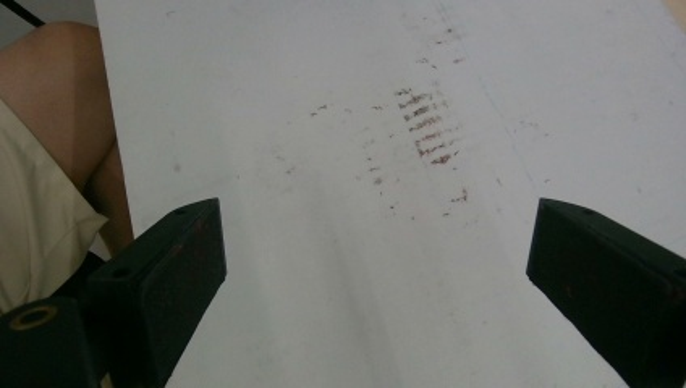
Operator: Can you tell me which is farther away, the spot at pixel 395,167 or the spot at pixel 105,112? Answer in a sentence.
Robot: Between the spot at pixel 105,112 and the spot at pixel 395,167, the one that lies farther from the camera is the spot at pixel 105,112.
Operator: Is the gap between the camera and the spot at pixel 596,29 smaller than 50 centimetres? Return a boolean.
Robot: true
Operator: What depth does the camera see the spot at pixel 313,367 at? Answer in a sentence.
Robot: The depth of the spot at pixel 313,367 is 24.0 centimetres.
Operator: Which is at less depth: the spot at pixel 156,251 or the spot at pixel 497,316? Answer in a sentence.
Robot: Between the spot at pixel 497,316 and the spot at pixel 156,251, the nearer to the camera turns out to be the spot at pixel 156,251.
